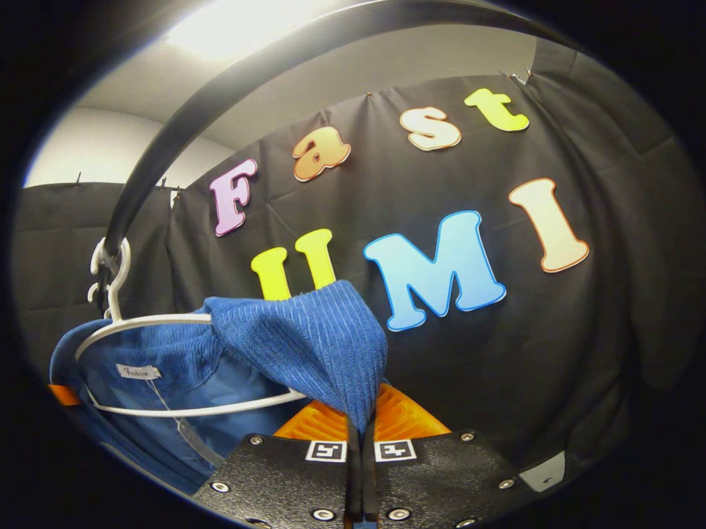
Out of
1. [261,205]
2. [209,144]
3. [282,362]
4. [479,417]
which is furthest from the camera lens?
[209,144]

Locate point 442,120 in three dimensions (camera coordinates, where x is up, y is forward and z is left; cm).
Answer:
(55.4, 61.3, -29.4)

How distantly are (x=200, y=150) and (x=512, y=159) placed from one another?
2.681 metres

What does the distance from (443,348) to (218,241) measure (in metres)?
0.926

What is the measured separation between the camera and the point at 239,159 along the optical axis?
864mm

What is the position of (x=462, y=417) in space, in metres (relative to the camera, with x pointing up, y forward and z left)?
(-0.520, 0.504, -0.325)

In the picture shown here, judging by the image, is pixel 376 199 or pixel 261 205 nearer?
pixel 376 199

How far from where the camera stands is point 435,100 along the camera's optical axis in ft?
2.032

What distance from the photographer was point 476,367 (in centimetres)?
52.2

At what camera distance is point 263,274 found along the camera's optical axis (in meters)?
0.761

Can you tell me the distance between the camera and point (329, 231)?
70.3 cm

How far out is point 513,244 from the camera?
1.718 ft

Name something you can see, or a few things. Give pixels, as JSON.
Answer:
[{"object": "ceiling light", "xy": [234, 22]}]

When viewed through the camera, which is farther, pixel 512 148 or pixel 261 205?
pixel 261 205

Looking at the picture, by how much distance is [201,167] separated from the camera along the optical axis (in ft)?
6.195

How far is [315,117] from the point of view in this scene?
0.761 meters

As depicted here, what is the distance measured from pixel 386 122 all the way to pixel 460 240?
52.9 centimetres

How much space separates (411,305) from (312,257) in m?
0.331
